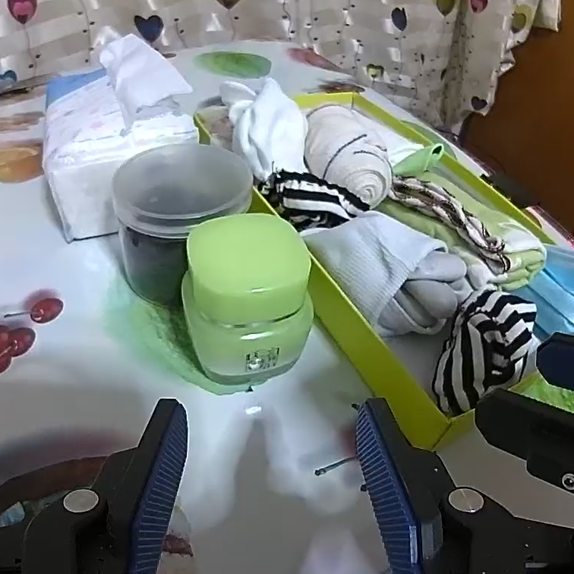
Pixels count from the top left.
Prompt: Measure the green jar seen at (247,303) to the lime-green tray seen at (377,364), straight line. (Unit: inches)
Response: 2.6 inches

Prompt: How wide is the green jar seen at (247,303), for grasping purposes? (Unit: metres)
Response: 0.050 metres

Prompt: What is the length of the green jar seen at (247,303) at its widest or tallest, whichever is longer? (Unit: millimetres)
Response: 71 millimetres

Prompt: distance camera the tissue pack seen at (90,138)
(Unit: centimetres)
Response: 23.3 centimetres

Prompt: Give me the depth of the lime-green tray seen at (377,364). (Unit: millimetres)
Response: 196 millimetres

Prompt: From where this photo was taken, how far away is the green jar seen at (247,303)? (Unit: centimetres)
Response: 17.2 centimetres

